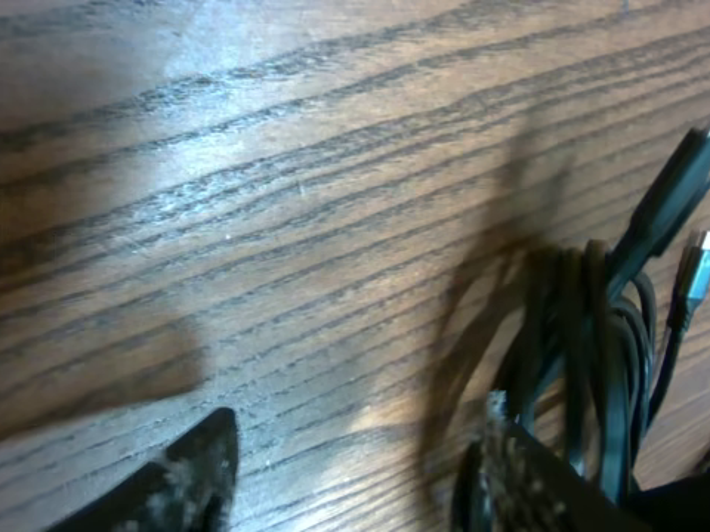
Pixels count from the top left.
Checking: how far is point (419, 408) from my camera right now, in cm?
It's about 14 cm away.
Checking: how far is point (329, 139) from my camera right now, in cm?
It's about 11 cm away.
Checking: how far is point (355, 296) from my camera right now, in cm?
It's about 12 cm away.
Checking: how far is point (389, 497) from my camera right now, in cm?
It's about 14 cm away.
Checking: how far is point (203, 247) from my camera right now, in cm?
It's about 10 cm away.
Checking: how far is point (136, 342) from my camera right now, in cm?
It's about 10 cm away.
